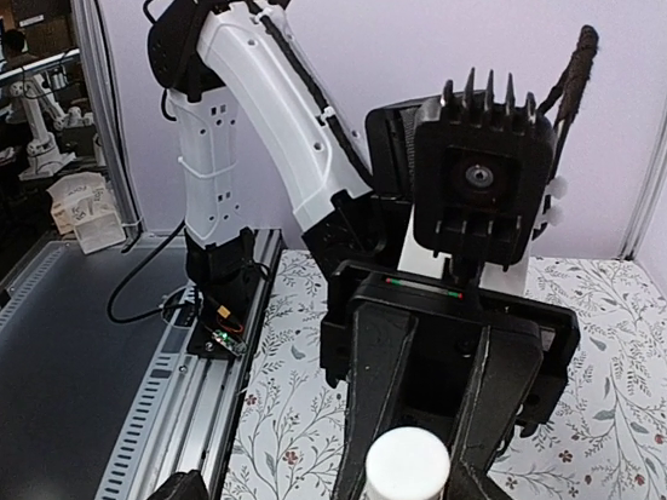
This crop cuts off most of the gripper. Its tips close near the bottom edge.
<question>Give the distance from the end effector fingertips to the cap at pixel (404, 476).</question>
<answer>About 33 mm</answer>
